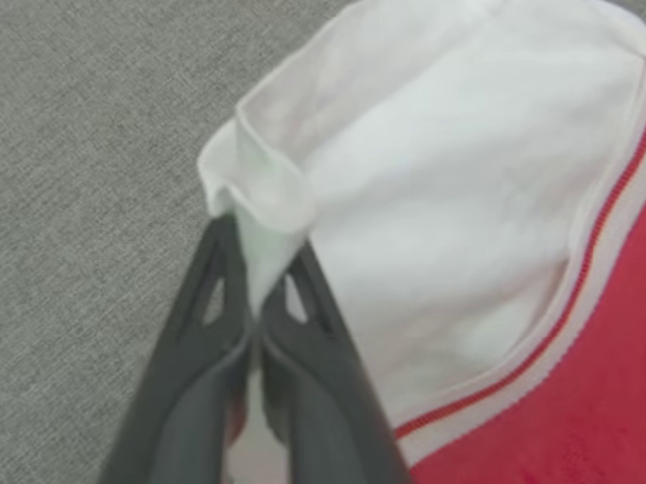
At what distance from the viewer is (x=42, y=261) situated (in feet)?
0.658

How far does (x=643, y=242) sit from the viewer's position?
0.191 metres

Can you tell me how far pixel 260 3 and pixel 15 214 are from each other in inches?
4.12

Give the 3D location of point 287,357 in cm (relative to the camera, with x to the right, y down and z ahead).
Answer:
(-0.4, 1.3, 8.2)

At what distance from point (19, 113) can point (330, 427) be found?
0.188m

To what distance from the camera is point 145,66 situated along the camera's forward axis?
0.719 feet

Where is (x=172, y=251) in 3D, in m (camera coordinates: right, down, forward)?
(-0.043, 0.003, 0.199)

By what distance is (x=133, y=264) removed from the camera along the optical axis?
19.8cm

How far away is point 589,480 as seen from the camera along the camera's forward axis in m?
0.179

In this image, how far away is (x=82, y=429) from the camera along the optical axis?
0.187 meters

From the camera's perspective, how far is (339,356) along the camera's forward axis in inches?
3.20

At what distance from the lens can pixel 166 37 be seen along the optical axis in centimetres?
22.2

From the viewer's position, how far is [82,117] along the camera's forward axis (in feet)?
0.706

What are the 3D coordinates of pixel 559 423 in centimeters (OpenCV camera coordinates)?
(5.7, 4.4, 18.2)
